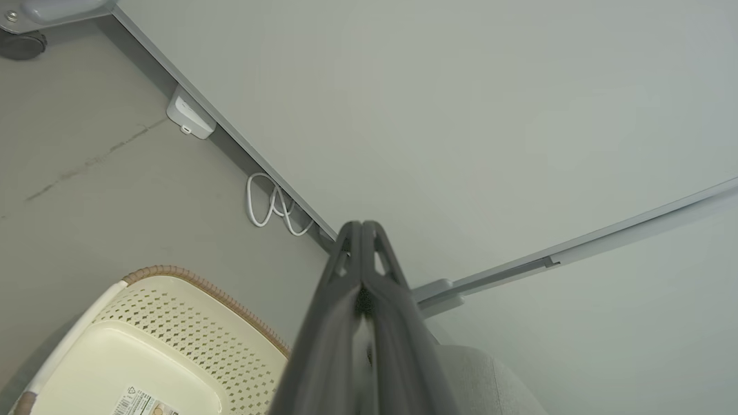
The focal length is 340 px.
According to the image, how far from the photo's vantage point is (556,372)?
110.7cm

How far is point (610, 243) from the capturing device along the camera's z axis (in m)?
0.774

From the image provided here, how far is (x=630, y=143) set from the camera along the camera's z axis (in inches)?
24.81

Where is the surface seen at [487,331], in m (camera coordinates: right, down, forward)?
(0.362, 0.382, 1.026)

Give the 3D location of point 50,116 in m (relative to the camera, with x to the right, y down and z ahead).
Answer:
(-0.479, -0.137, 0.486)

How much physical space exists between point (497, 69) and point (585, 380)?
3.632 feet

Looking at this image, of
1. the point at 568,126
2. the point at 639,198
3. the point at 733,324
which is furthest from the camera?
the point at 733,324

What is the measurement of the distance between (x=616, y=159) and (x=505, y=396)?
0.499 meters

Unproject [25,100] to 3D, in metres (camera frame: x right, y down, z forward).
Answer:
(-0.499, -0.155, 0.465)

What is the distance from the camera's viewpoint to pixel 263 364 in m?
0.481

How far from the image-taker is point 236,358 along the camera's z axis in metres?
0.483

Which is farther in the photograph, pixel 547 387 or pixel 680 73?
pixel 547 387

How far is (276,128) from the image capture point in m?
0.692

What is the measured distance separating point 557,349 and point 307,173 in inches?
36.93

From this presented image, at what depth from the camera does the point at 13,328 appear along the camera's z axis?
35.8cm

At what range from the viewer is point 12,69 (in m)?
0.464

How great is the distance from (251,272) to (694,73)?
34.63 inches

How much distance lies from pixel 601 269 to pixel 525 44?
59.9 cm

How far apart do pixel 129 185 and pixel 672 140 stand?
0.978m

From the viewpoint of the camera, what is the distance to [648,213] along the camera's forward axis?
71.6 cm

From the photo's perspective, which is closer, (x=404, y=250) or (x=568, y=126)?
(x=568, y=126)

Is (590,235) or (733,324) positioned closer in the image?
(590,235)

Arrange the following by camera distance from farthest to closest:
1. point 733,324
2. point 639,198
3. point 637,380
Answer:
point 637,380 → point 733,324 → point 639,198
